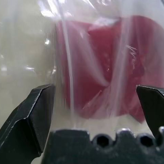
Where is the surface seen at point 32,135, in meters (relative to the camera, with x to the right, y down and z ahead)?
(-0.023, 0.024, 0.062)

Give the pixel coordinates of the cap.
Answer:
(116, 64)

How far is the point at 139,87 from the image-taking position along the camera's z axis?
96 millimetres

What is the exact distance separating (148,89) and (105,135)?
44 mm

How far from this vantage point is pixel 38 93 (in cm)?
7.5

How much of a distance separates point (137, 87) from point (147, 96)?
0.054 feet

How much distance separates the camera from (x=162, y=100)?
0.069 m

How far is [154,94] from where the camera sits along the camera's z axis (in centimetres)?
7.6

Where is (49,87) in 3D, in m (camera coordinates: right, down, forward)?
(-0.021, 0.004, 0.090)

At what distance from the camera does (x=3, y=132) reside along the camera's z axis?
0.178 ft

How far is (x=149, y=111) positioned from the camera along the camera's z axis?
8.3 centimetres

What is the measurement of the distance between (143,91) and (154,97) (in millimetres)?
14

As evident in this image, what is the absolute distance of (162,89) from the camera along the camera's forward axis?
0.246 feet

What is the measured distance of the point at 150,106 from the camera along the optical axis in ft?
0.267
